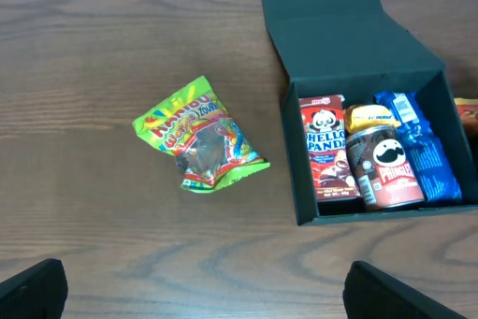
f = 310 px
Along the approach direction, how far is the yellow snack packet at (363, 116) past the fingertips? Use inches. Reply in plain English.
In the gripper's forward direction, the gap from the tips to the yellow snack packet at (363, 116) measures 12.6 in.
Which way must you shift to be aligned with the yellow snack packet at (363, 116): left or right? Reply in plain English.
Aligning the TCP with the yellow snack packet at (363, 116) requires a shift to the right.
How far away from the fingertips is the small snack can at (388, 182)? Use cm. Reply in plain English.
The distance separating the small snack can at (388, 182) from the fingertips is 34.9 cm.
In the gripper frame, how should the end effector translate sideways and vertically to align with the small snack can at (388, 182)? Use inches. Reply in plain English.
The in-plane displacement from the gripper axis to the small snack can at (388, 182) amounts to 8.8 in to the right and 4.0 in down.
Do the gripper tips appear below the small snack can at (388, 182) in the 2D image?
Yes.
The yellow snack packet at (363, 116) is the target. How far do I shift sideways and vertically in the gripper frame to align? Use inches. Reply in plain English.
In the gripper's frame, pointing the fingers straight at the yellow snack packet at (363, 116) calls for a shift of 8.4 in to the right and 1.7 in down.
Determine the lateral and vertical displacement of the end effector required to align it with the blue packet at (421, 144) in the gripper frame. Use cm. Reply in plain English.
To center the blue packet at (421, 144) on the tool axis, the gripper moves 28.5 cm to the right and 7.2 cm down.
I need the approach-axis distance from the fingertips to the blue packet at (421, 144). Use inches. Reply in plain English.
Counting only the direction the gripper points, the blue packet at (421, 144) is ahead of the jaw tips by 11.6 in.
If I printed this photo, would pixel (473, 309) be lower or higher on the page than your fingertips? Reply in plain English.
Pixel (473, 309) is lower in the photo.
